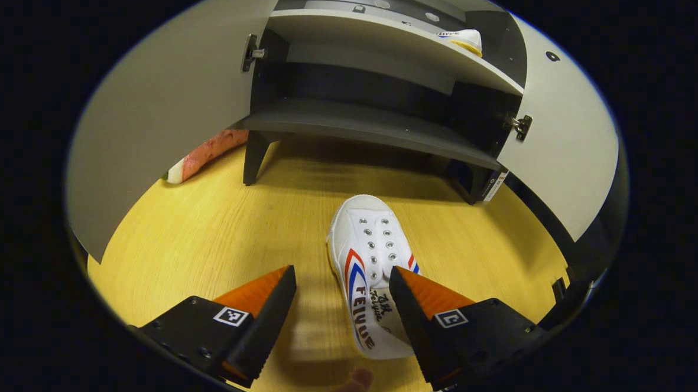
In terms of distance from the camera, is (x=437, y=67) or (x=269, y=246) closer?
(x=269, y=246)

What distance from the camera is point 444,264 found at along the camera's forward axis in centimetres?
24.1

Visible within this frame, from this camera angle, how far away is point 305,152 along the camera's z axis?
1.418ft

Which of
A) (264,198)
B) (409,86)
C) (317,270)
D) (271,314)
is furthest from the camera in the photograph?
(409,86)

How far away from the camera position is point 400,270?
144 mm

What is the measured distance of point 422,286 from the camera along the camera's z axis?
11.6cm

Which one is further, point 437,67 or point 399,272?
point 437,67

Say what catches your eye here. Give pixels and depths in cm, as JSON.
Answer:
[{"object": "table", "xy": [214, 226], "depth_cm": 22.4}, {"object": "shoe cabinet", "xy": [374, 126], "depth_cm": 27.8}]

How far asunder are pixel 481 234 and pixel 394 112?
38.8cm

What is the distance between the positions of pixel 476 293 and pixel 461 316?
213mm

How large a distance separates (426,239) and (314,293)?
191 millimetres

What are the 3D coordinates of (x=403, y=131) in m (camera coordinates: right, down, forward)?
(0.091, -0.122, 0.288)

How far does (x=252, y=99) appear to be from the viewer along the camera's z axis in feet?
0.69

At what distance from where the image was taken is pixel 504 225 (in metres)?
0.34

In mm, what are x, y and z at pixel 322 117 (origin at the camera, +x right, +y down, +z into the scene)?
(-40, -138, 269)

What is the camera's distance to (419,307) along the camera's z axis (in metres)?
0.09

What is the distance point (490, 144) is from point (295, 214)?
0.42 m

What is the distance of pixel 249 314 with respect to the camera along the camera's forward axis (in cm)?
7.0
